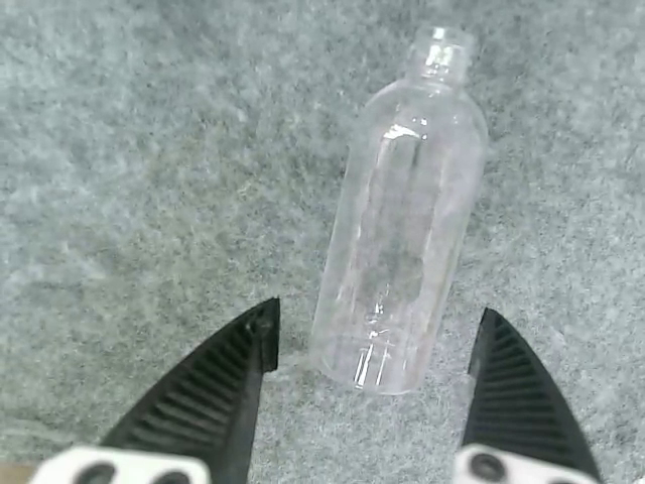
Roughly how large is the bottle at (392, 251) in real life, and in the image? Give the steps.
True size ≈ 13.9 cm
Edges: (357, 387), (451, 28)
Apparent size = √((451 - 357)² + (387 - 28)²) = 371 px
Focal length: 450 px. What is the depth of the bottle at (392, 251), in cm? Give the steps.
Distance = focal length · true size / apparent size = 450 · 13.9 / 371 = 16.9 cm
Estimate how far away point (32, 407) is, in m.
0.160
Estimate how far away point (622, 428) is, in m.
0.216
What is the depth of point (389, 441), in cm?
19.6
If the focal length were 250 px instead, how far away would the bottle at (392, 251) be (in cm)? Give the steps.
Distance = focal length · true size / apparent size = 250 · 13.9 / 371 = 9.4 cm
